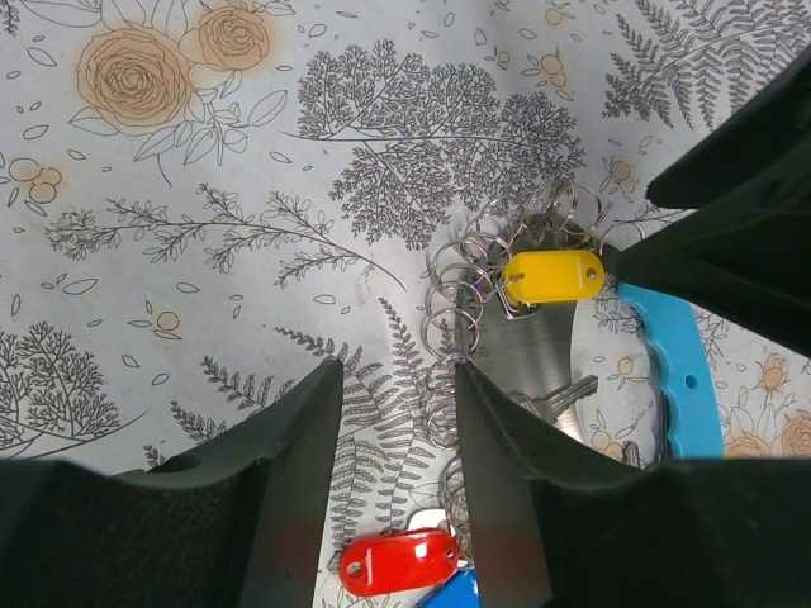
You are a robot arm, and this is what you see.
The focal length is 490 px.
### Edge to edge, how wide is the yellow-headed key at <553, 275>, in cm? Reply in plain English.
The yellow-headed key at <553, 275> measures 2.3 cm across.

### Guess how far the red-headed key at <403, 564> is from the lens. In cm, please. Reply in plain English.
The distance from the camera to the red-headed key at <403, 564> is 19.3 cm.

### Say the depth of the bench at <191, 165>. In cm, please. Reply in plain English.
The bench at <191, 165> lies at roughly 18.6 cm from the camera.

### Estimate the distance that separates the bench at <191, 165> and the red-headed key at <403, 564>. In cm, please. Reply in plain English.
The Euclidean distance from the bench at <191, 165> to the red-headed key at <403, 564> measures 17.5 cm.

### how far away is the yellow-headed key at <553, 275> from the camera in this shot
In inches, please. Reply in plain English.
The camera sees the yellow-headed key at <553, 275> at a depth of 8.3 in.

